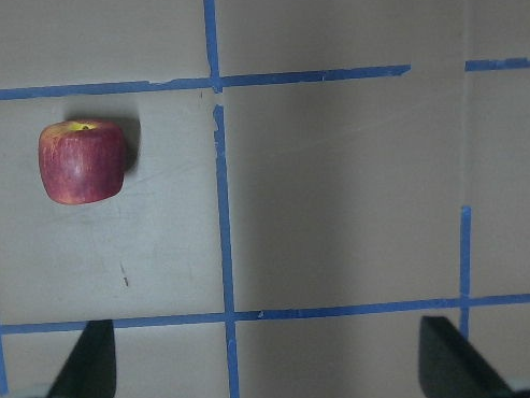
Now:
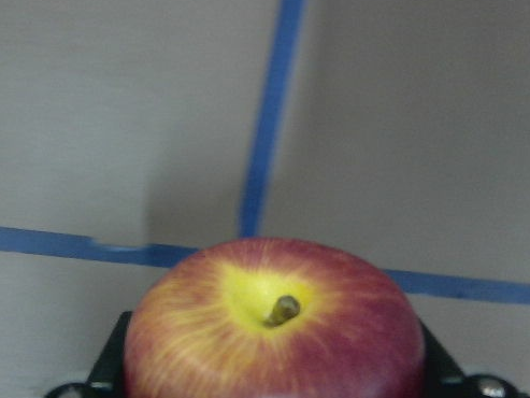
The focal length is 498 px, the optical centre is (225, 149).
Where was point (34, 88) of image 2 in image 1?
[111, 21]
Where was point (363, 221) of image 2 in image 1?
[264, 53]
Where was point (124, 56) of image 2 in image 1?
[145, 0]
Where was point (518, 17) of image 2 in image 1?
out of view
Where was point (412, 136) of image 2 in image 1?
[277, 10]
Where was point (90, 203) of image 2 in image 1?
[143, 67]
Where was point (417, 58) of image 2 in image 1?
out of view
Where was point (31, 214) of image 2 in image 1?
[119, 76]
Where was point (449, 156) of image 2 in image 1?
[297, 16]
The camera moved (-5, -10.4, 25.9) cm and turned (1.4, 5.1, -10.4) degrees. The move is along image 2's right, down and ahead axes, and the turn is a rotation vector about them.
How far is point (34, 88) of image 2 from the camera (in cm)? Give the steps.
Match in image 1: (111, 21)
Lens distortion: small
Corrected for the turn = (111, 21) rotated by (-1.4, -5.1, 10.4) degrees = (89, 8)
Parallax in y = 8 - 88 = -80 px
Pixels from centre = 8 - 149 = -141 px
Depth = (focal length * move down - pixels from centre * move ahead) / parallax = (498 * (-10.4) - (-141) * 25.9) / (-80) = (-5179.2 - (-3651.9)) / (-80) = -1527.3 / (-80) = 19.1 cm
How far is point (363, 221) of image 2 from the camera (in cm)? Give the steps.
Match in image 1: (264, 53)
Lens distortion: small
Corrected for the turn = (264, 53) rotated by (-1.4, -5.1, 10.4) degrees = (235, 70)
Parallax in y = 70 - 221 = -151 px
Pixels from centre = 70 - 149 = -79 px
Depth = (focal length * move down - pixels from centre * move ahead) / parallax = (498 * (-10.4) - (-79) * 25.9) / (-151) = (-5179.2 - (-2046.1)) / (-151) = -3133.1 / (-151) = 20.7 cm
